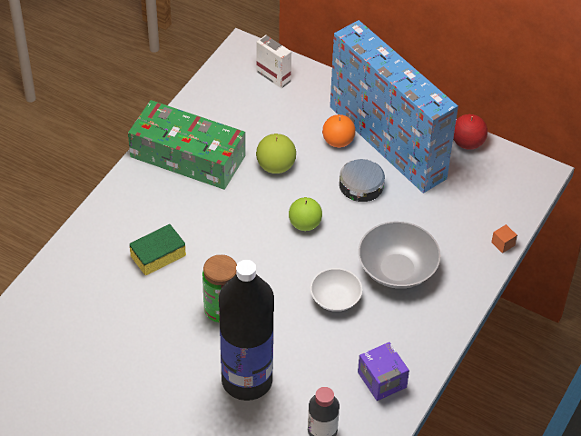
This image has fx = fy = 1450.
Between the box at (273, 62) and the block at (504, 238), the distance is 60 centimetres.
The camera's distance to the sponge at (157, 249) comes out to 262 centimetres.
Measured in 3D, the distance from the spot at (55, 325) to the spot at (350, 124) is 69 centimetres.
